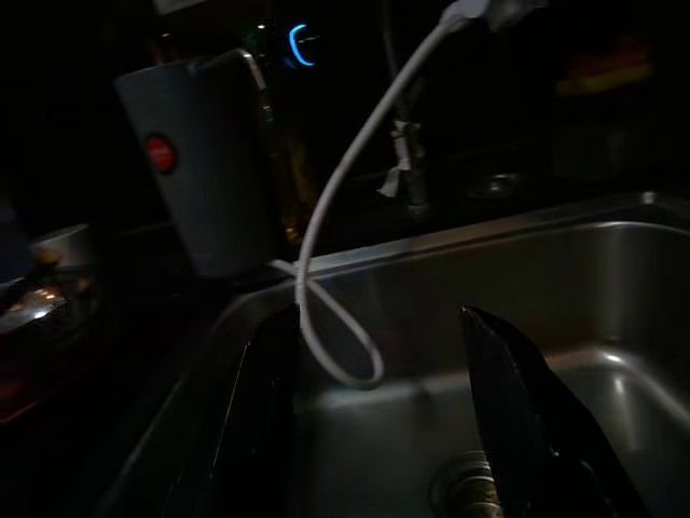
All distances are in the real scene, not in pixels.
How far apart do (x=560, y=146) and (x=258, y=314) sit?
427 millimetres

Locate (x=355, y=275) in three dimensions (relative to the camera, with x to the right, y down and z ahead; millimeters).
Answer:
(13, 30, 530)

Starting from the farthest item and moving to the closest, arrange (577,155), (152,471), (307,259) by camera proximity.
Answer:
(577,155), (307,259), (152,471)

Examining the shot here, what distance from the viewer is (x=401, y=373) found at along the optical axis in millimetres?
563

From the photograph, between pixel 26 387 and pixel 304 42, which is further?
pixel 304 42

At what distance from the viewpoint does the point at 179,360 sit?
0.410m

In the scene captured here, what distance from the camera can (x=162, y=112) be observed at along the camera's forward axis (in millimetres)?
459

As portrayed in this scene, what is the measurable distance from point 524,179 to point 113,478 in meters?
0.525

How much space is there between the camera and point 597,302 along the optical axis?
506 mm

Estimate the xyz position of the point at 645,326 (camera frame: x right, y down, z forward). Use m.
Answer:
(0.329, 0.083, 0.476)

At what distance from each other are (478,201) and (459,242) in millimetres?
69

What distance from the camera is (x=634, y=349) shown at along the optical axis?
49.3cm

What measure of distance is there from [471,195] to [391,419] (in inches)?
11.68

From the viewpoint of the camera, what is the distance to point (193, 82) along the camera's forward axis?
45.2 centimetres

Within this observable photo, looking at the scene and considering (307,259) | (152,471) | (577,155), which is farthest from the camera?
(577,155)

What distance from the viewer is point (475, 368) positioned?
0.102m

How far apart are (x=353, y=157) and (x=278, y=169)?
0.129 meters

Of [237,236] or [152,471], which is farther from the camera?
[237,236]

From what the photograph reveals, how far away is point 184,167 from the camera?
0.479 m

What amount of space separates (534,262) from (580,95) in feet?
0.637

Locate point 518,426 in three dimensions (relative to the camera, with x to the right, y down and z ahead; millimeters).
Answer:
(30, 31, 76)

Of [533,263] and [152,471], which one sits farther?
[533,263]

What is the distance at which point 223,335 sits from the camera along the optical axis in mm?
486
